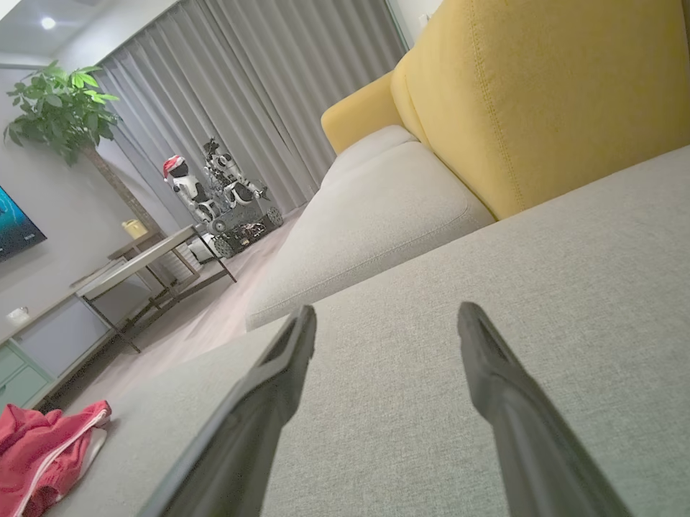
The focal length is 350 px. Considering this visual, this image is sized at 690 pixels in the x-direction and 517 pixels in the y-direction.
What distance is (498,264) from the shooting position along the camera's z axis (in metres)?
0.340

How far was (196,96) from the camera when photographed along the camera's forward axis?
3753 mm

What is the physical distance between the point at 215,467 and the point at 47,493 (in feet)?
1.724

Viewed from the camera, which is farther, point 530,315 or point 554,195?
point 554,195

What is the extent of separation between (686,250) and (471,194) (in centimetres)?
50.2

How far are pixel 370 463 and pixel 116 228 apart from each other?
3.804 meters

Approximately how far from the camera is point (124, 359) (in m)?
2.302

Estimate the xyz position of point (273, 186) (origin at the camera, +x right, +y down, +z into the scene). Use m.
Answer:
(-0.761, -0.771, 4.004)

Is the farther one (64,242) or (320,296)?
(64,242)

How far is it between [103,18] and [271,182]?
2.051 meters

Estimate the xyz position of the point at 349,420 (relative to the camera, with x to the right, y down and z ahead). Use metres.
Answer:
(0.003, 0.125, 0.265)

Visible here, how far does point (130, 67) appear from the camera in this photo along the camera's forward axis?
371.8cm

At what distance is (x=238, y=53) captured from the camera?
3569mm

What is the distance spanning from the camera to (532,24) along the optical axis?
0.458 meters

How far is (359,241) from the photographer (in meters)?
0.724

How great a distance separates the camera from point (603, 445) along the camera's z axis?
0.526 feet

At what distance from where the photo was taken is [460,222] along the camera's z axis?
64.4 cm

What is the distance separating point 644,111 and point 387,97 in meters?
2.426

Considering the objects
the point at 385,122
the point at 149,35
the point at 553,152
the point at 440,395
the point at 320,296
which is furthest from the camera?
the point at 149,35

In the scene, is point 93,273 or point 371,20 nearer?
point 93,273

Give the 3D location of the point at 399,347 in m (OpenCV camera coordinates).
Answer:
(0.048, 0.079, 0.306)

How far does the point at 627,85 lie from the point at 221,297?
90.45 inches

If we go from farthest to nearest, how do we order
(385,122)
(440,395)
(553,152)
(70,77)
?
(70,77) → (385,122) → (553,152) → (440,395)
